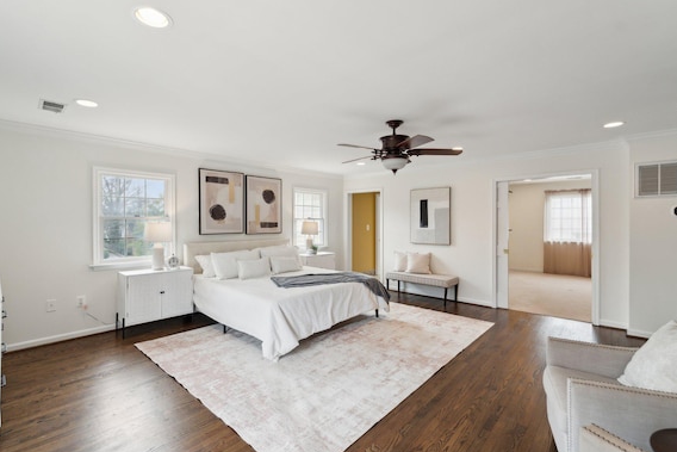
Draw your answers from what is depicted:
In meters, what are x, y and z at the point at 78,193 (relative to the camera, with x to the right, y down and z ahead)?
(-3.10, -0.38, 3.58)

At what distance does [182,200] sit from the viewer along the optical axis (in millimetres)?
4517

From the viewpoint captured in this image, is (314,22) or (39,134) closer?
(314,22)

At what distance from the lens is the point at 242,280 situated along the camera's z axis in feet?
13.6

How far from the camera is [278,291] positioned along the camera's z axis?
3515mm

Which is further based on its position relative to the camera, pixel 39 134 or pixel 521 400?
pixel 39 134

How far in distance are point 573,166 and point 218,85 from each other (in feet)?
15.4

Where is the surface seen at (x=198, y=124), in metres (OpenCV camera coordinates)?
(-1.53, -1.10, 3.35)

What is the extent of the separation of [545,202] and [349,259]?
5.42 meters

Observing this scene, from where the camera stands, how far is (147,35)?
1751 mm

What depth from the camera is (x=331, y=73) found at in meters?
2.26

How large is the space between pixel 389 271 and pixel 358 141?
124 inches

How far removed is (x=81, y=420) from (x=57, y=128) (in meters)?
3.08

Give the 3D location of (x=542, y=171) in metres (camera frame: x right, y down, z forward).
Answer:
(2.97, -0.80, 4.77)

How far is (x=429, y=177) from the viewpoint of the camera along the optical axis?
5895mm

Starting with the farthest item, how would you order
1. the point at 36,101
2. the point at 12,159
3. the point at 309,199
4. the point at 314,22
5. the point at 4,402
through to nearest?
the point at 309,199 → the point at 12,159 → the point at 36,101 → the point at 4,402 → the point at 314,22

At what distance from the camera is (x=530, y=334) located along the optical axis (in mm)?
3975

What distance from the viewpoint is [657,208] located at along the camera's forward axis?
3891mm

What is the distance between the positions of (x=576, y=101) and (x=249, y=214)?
4.45 meters

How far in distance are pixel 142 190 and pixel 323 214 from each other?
3.55m

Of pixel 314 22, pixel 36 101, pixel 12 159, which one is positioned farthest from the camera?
pixel 12 159

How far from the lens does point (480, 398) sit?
2512 millimetres

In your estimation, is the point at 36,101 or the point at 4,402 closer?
the point at 4,402
